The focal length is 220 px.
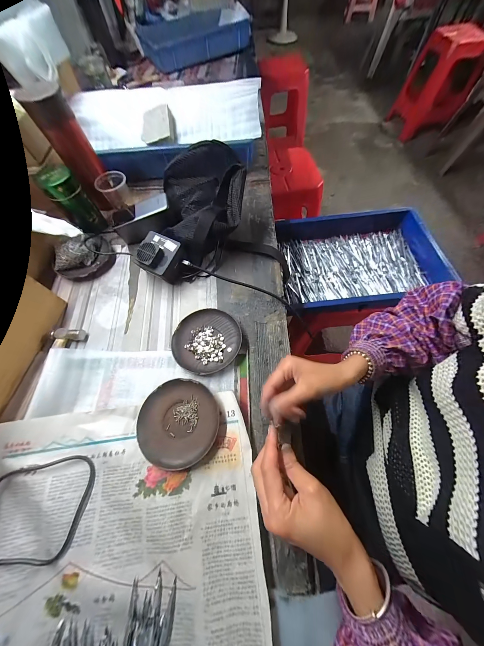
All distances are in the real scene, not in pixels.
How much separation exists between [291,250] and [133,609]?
0.71 metres

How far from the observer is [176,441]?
0.31 metres

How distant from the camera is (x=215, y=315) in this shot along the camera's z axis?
15.31 inches

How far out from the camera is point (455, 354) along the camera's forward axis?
28.0 centimetres

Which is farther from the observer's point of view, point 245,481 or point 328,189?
point 328,189

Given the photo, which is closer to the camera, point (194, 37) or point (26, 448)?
point (26, 448)

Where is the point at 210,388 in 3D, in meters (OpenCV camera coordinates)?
(-0.050, 0.103, 0.342)

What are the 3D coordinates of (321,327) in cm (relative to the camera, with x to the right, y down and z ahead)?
(23.1, 1.3, 62.9)

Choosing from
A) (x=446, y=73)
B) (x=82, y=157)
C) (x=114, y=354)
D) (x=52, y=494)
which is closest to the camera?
(x=52, y=494)

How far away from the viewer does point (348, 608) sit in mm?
198

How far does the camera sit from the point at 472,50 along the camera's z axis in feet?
4.26

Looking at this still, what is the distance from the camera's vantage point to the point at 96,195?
0.50 m

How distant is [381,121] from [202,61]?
59.38 inches

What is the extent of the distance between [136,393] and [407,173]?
5.966 ft

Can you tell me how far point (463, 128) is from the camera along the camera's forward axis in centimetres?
126.3

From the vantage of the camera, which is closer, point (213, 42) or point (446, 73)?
point (213, 42)

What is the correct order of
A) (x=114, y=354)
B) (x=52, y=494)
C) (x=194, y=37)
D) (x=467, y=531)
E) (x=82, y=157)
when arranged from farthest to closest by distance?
(x=194, y=37) > (x=82, y=157) > (x=114, y=354) > (x=52, y=494) > (x=467, y=531)

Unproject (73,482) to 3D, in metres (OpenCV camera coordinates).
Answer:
(-0.226, 0.213, 0.288)

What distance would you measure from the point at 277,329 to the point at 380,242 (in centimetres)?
47.2

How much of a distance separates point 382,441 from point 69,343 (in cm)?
54.4

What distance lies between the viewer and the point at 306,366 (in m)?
0.28

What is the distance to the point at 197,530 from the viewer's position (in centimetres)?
26.9

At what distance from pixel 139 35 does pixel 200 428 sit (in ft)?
4.58
